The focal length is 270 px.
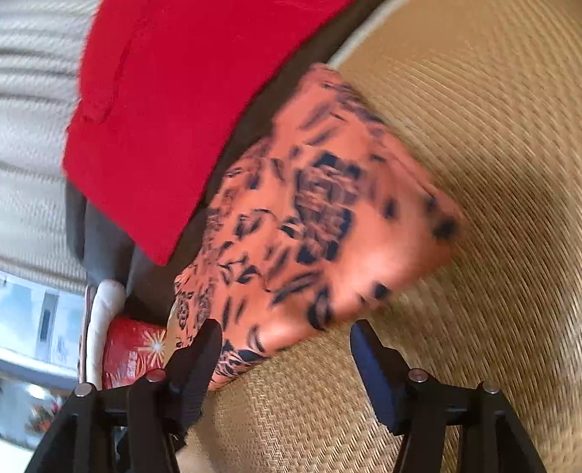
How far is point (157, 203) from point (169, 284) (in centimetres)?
26.1

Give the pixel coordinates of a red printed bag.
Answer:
(132, 350)

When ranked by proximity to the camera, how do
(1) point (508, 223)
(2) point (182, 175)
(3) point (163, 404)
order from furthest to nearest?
1. (2) point (182, 175)
2. (1) point (508, 223)
3. (3) point (163, 404)

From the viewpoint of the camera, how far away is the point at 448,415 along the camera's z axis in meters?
0.06

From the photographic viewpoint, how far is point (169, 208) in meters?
0.48

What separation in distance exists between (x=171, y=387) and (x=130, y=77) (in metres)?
0.43

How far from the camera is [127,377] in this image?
569mm

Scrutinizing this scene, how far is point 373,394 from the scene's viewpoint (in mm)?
80

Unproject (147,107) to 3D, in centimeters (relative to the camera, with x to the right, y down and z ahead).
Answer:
(-22.3, -20.6, 33.7)

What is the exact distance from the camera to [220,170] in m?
0.41

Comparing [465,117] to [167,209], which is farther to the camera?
[167,209]

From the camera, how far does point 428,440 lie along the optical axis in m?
0.05

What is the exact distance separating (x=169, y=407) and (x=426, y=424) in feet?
0.25

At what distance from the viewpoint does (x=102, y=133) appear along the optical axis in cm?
38.5

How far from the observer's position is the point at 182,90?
31.2 centimetres

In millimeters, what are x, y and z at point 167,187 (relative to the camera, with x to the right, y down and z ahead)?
(-224, -92, 442)

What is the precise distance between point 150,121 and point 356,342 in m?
0.42
